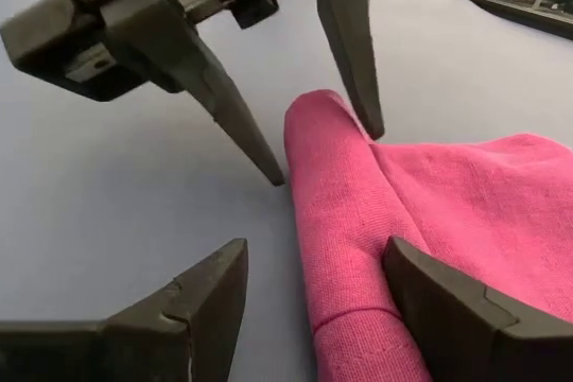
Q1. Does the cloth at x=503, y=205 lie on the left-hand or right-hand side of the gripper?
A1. right

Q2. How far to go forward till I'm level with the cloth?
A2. ~39 mm

